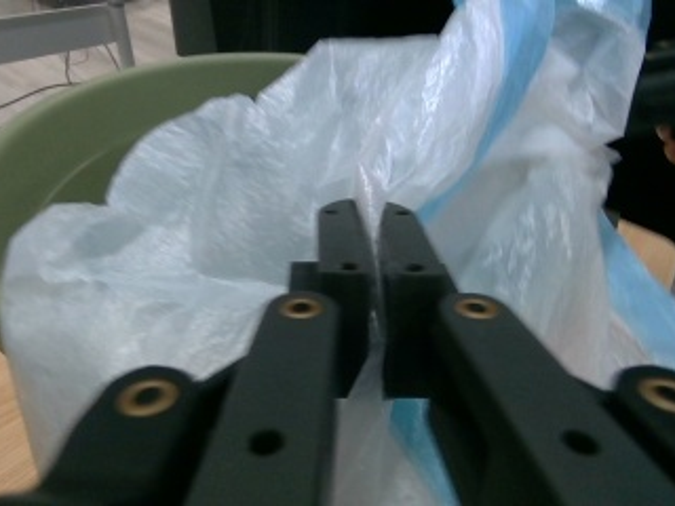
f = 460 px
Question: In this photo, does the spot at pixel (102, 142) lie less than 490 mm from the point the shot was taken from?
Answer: Yes.

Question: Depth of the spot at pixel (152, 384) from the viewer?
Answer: 60 mm.

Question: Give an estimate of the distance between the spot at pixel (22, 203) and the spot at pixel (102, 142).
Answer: 56 mm.

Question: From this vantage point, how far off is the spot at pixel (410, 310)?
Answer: 82 mm.

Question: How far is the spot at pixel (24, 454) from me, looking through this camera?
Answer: 273 mm.

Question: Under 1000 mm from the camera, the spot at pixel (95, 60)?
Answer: No.

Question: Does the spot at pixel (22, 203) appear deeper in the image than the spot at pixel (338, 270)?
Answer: Yes.

